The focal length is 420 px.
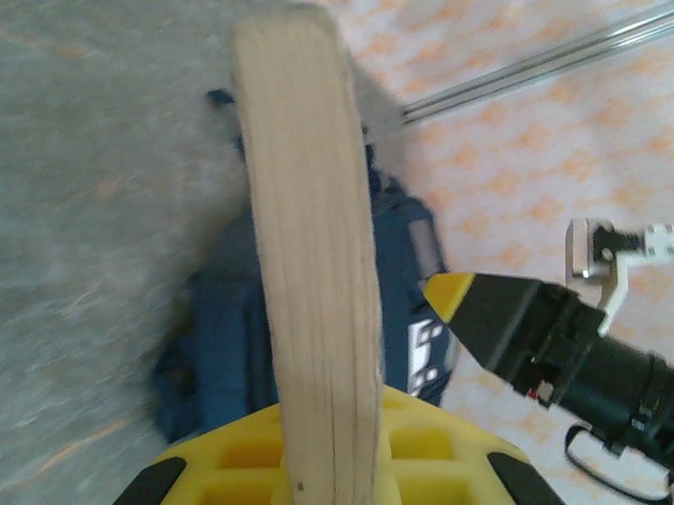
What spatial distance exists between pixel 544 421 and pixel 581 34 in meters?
0.651

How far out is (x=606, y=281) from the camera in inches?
10.29

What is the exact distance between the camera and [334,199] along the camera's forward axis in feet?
0.167

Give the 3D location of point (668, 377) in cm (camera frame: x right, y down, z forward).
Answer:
(19.3, 7.1, 23.5)

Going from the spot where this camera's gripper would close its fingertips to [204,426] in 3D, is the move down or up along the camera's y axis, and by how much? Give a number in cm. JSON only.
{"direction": "down", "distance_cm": 8.6}

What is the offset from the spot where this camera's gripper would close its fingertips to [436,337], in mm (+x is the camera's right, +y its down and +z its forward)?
(138, 77, 457)

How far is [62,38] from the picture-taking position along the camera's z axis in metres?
0.295

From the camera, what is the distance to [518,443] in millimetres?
678

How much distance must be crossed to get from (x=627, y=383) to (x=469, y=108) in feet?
2.321

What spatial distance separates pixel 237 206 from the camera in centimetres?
41.1

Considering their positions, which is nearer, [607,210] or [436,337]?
[436,337]

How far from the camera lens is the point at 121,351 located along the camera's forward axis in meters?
0.294

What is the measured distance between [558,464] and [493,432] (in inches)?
4.03

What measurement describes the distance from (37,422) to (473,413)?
667 mm

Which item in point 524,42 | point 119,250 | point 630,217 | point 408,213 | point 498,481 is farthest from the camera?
point 524,42

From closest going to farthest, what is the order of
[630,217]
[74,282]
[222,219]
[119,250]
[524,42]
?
[74,282], [119,250], [222,219], [630,217], [524,42]

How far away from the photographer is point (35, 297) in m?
0.255

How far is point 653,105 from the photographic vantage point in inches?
25.61

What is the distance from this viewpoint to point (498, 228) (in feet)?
2.487

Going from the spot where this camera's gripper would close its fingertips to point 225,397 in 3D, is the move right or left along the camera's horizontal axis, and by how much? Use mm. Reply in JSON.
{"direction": "left", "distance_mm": 75}

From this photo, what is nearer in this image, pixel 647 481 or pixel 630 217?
pixel 647 481

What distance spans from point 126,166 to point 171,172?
4.0 centimetres

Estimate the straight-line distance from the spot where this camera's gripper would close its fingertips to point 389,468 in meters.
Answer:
0.035

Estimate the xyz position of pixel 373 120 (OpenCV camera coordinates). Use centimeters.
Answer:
(7.1, -23.0, 71.3)

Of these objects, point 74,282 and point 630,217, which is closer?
point 74,282

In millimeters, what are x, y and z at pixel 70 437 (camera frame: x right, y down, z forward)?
(-165, 116, 259)
